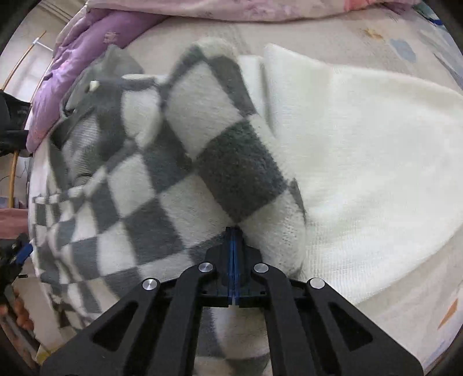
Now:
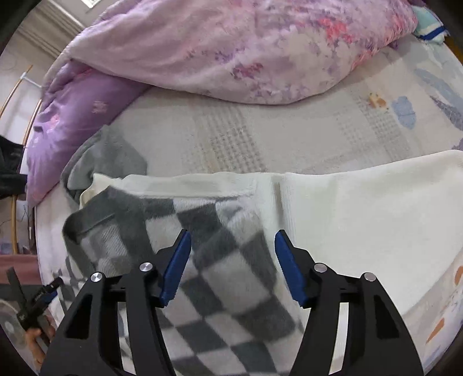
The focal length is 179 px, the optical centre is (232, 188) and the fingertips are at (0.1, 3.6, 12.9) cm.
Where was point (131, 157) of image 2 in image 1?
[129, 64]
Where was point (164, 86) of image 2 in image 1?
[171, 14]
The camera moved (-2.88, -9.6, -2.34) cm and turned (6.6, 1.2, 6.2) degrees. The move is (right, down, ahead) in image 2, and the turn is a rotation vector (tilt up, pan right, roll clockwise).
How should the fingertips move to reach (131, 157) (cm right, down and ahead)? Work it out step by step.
Same point in image 1: (129, 64)
Lens distortion: too large to triangulate
Depth by eye: about 21.7 cm
Right of the camera: about -14.1 cm
Down from the camera: about -4.3 cm
Offset = (right, down, depth) - fingertips = (-14.1, -4.3, 21.7) - (0.1, 3.6, 12.9) = (-14.2, -7.9, 8.8) cm
Would the fingertips close on that exact spot? no
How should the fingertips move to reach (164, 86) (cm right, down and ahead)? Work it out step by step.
Same point in image 1: (171, 14)
Lens distortion: too large to triangulate
Depth by eye: about 23.5 cm
Right of the camera: about -10.9 cm
Down from the camera: about -16.1 cm
Offset = (right, down, depth) - fingertips = (-10.9, -16.1, 23.5) - (0.1, 3.6, 12.9) = (-11.0, -19.7, 10.6) cm
Would the fingertips close on that exact spot? no
